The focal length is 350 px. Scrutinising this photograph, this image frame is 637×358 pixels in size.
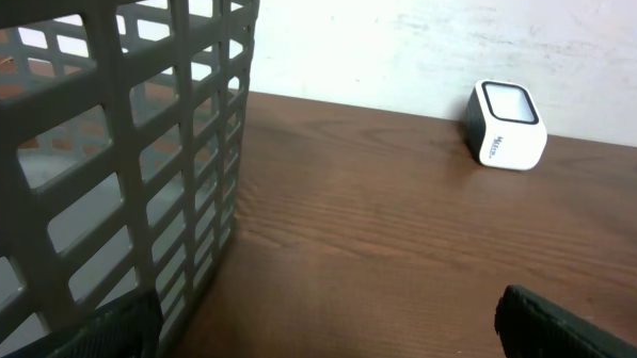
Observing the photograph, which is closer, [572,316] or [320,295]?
[572,316]

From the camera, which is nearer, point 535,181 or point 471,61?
point 535,181

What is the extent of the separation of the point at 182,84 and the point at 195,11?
1.543 ft

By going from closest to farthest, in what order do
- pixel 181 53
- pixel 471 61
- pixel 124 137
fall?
pixel 124 137 → pixel 181 53 → pixel 471 61

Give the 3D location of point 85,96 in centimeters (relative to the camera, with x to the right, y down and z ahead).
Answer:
(-6.3, -2.2, 9.4)

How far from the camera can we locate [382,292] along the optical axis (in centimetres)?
29.2

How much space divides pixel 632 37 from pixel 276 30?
1.801 feet

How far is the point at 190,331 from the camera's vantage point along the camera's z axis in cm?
24.7

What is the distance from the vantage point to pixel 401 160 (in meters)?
0.472

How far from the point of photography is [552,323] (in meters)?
0.070

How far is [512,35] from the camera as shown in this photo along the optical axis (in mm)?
526

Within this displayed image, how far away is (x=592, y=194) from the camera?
45.7 centimetres

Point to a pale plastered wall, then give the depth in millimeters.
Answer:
[432, 33], 533 millimeters

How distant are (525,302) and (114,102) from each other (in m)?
0.124

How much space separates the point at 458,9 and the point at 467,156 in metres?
0.221

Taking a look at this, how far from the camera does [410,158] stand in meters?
0.480

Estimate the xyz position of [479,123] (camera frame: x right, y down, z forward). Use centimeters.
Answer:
(23.0, -8.0, 48.8)

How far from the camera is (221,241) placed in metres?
0.295
